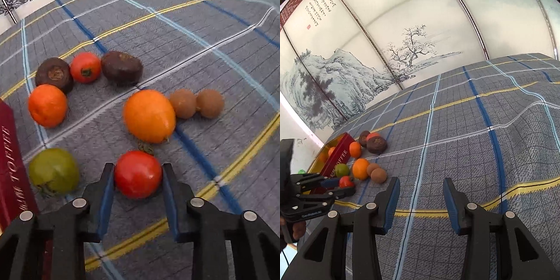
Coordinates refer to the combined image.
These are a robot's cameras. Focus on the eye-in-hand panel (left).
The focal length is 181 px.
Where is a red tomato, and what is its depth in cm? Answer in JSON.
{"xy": [136, 178], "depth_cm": 10.0}
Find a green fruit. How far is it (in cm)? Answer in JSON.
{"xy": [53, 170], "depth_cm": 10.6}
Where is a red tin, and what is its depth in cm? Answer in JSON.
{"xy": [5, 146], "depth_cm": 12.6}
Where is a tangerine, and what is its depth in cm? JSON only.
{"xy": [47, 105], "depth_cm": 13.5}
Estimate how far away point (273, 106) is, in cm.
14.0
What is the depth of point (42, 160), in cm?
10.8
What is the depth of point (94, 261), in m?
0.10
